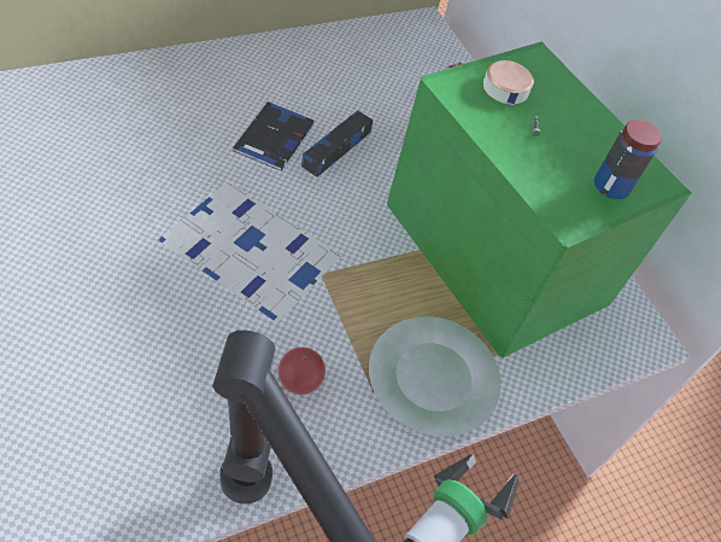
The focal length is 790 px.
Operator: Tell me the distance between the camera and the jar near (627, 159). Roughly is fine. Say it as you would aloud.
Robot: One hundred twenty-four centimetres.
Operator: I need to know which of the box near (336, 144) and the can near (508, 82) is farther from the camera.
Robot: The box.
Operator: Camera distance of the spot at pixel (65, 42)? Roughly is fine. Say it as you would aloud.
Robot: One hundred seventy-seven centimetres.
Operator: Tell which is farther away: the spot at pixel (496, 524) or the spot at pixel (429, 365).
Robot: The spot at pixel (496, 524).
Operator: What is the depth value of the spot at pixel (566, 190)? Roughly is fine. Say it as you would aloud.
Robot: One hundred thirty-one centimetres.
